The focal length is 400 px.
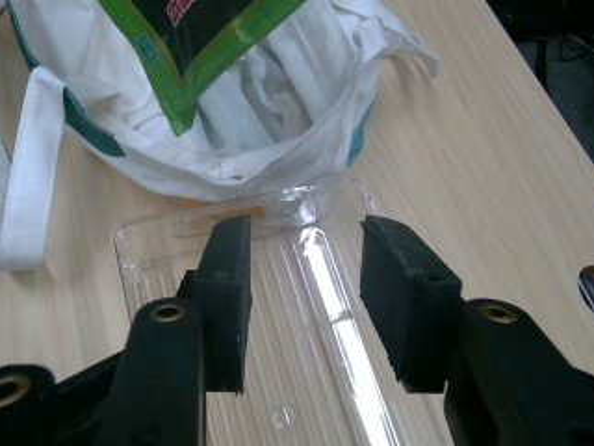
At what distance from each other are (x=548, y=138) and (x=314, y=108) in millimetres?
287

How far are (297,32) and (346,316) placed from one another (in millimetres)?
226

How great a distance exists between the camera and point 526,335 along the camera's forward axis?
66 millimetres

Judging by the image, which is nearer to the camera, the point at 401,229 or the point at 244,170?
the point at 401,229

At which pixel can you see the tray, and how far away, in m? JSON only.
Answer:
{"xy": [156, 251], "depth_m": 0.290}

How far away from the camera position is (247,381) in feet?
0.89

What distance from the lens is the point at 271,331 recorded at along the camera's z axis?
0.29 meters

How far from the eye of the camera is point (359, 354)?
0.30 metres

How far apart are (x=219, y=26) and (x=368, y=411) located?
25.8 centimetres

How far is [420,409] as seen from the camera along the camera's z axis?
0.965 ft

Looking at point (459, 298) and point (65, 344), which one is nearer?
point (459, 298)

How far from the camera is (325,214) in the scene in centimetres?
32.7

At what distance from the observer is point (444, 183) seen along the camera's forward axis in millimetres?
379

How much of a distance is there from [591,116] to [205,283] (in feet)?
5.57

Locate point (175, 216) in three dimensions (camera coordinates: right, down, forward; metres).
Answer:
(-0.093, -0.005, 0.302)

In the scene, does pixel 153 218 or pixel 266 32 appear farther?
pixel 153 218

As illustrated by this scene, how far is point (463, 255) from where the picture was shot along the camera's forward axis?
0.35m

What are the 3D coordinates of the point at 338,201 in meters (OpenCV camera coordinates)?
(0.035, -0.018, 0.344)
